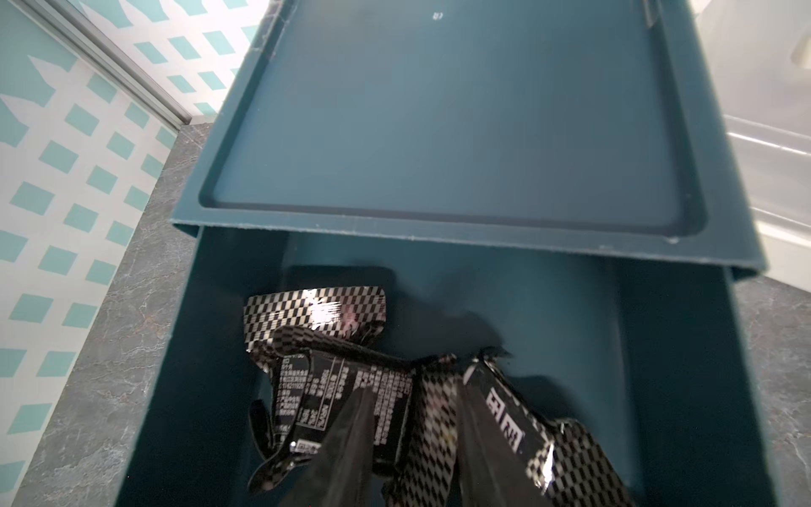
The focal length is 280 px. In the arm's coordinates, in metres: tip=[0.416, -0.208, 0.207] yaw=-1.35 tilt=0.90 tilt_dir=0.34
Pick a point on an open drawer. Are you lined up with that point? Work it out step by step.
Open drawer: pixel (219, 328)
Spot straight below the gripper: (417, 401)
Error right in the image: about -0.084 m
Error up in the image: about 0.027 m
Image right, in the arm's axes = (cos(yaw), sin(yaw)) = (cos(-1.35), sin(-1.35)) = (0.219, -0.976)
Image up, in the arm's axes = (-sin(yaw), cos(yaw)) = (0.976, 0.219)
Move = error right * image right + error up * image up = -0.084 * (0.219, -0.976) + 0.027 * (0.976, 0.219) = (0.008, 0.088) m
Target = tip + move = (0.416, -0.208) + (0.008, 0.088) = (0.424, -0.120) m
Distance to move = sqrt(0.008^2 + 0.088^2) = 0.088 m
Lined up (within 0.02 m)? 0.088 >= 0.02, so no
